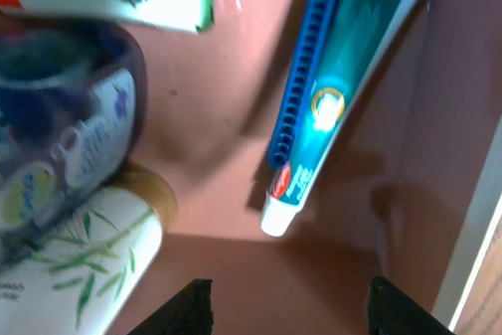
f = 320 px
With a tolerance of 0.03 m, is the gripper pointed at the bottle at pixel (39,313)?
no
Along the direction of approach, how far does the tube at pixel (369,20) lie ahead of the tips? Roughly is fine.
The tube at pixel (369,20) is 7 cm ahead.
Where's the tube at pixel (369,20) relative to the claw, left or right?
The tube at pixel (369,20)? right.
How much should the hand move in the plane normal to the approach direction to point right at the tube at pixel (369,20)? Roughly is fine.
Shift 4 cm right and 7 cm up.
